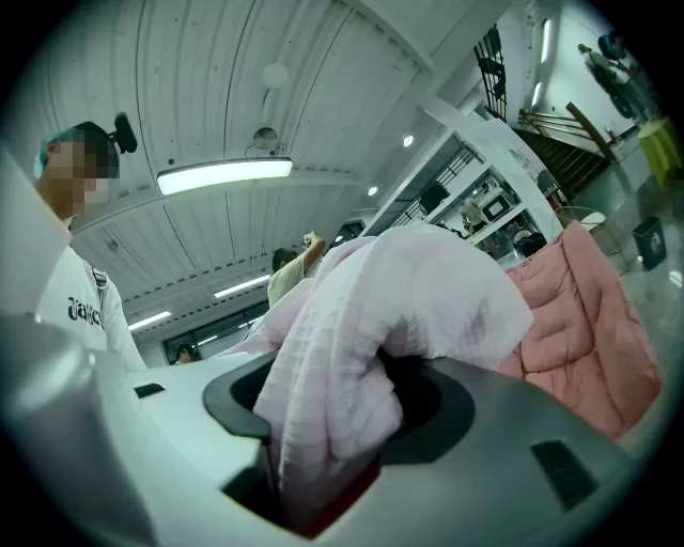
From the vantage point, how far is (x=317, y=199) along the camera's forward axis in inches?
98.65

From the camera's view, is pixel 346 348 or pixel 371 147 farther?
pixel 371 147

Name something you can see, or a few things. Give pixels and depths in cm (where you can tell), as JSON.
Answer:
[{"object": "seat", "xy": [583, 322]}, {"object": "cloth", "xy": [362, 322], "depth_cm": 6.9}]

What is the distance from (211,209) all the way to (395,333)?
7.540 feet

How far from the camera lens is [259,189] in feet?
5.705

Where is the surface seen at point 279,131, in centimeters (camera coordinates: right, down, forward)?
(-59.8, -134.4, 123.2)

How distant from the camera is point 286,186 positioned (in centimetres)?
194.3

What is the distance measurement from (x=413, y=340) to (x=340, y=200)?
302.9 centimetres

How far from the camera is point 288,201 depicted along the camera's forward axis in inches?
86.40

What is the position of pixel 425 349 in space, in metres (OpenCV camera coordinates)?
(0.042, 0.039, 0.069)

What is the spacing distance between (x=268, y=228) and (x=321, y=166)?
4.151ft

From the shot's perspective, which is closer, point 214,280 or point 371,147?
point 371,147

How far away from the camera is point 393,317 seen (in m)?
0.069

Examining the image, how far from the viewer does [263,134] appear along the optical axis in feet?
2.968

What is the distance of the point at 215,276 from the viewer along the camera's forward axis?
2573 mm

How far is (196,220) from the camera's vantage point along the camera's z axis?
1.528m

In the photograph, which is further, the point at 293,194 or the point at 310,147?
the point at 293,194

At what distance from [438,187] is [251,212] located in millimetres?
2231
